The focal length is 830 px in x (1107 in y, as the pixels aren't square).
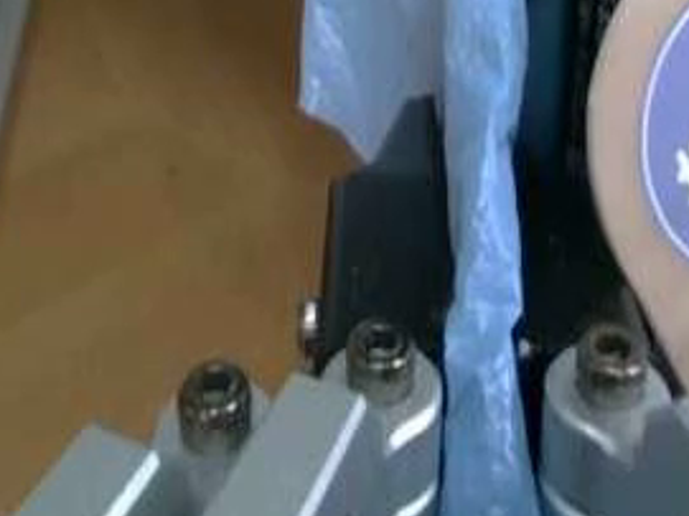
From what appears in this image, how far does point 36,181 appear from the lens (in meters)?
0.991

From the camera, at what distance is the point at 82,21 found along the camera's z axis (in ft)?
3.533

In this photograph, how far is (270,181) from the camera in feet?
3.582

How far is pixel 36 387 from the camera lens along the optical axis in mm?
919

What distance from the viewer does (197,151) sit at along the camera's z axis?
107.0cm

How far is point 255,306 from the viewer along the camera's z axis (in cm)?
102.9

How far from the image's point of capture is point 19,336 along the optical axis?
3.049ft

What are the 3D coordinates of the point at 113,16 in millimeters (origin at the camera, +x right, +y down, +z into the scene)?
(-305, -241, 1097)

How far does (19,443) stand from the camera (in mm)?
897

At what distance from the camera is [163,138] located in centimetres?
106.3
